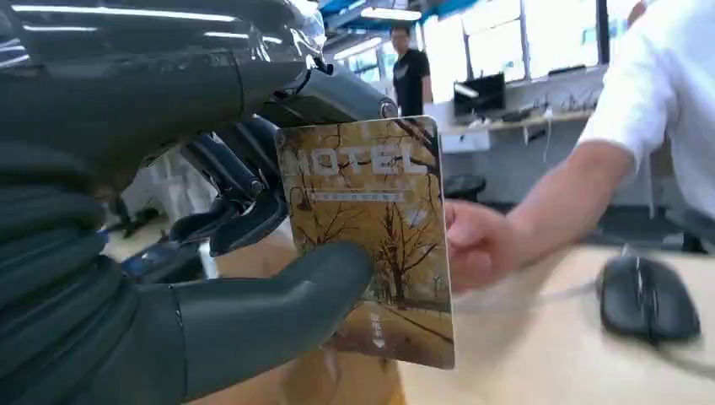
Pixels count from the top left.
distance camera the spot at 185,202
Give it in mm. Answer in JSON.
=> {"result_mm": 1003}
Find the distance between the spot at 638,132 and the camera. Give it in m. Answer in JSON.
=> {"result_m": 0.431}
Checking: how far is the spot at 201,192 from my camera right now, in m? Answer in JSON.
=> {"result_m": 0.961}
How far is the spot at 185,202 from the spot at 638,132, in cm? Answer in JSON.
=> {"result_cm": 101.2}
